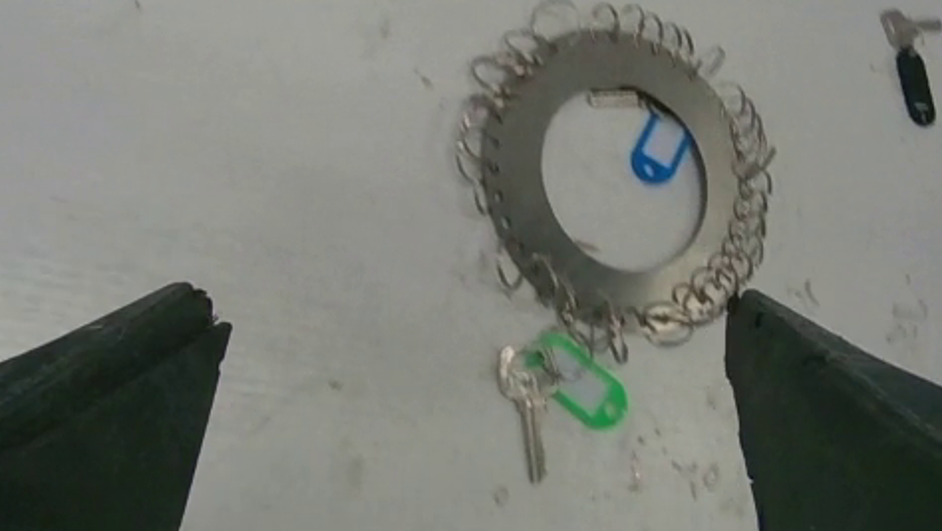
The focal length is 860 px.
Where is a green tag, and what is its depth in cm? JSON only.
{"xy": [591, 394], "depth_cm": 35.3}
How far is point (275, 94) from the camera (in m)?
0.334
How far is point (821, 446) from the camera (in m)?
0.104
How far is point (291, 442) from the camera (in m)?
0.301
